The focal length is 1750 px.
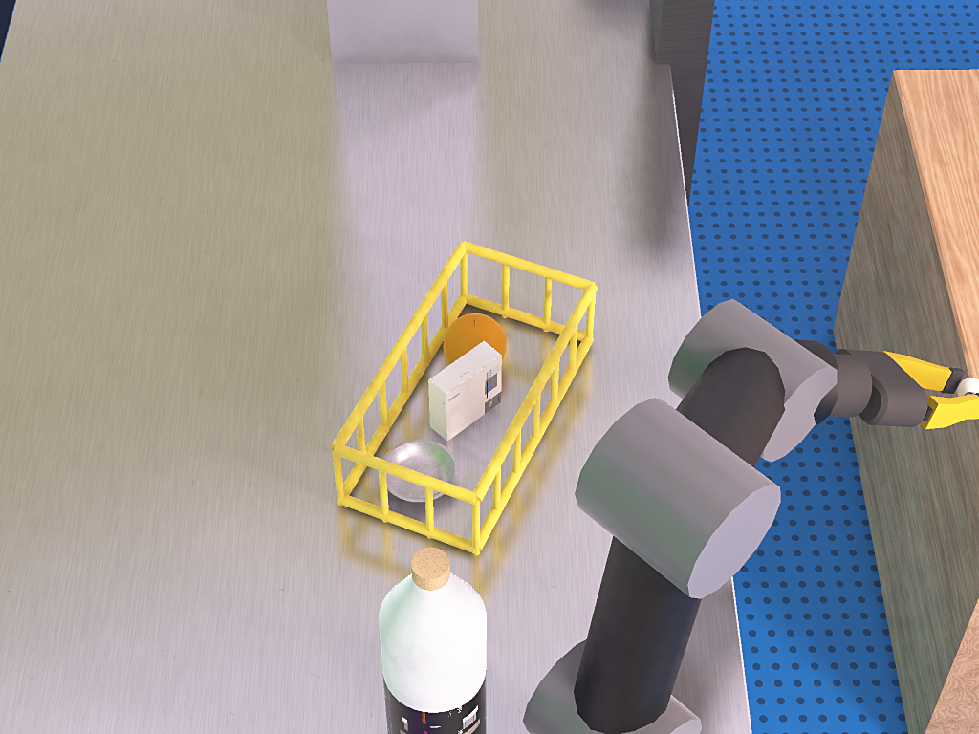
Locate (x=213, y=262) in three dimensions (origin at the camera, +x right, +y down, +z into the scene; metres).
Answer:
(-0.317, -0.120, 2.005)

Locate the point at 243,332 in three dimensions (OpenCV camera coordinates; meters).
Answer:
(-0.273, -0.039, 1.936)

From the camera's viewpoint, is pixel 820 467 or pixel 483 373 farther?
pixel 820 467

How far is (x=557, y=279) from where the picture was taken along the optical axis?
186.4 cm

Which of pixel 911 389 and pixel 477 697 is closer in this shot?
pixel 477 697

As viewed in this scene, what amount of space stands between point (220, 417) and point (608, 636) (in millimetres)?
624

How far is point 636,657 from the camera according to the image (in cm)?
138.6

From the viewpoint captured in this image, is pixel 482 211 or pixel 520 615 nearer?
pixel 520 615

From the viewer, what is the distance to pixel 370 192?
2.081 m

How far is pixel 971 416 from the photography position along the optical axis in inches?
67.80

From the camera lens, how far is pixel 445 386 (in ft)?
5.852

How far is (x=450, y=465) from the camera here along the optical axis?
180.0cm

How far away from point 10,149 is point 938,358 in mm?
1238

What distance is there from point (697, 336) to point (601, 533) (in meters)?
0.273

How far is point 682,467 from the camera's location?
1.271 m

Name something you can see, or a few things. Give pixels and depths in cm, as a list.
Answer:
- bowl (424, 462): 181.4 cm

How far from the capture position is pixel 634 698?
4.667ft

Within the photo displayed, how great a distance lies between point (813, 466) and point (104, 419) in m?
1.372
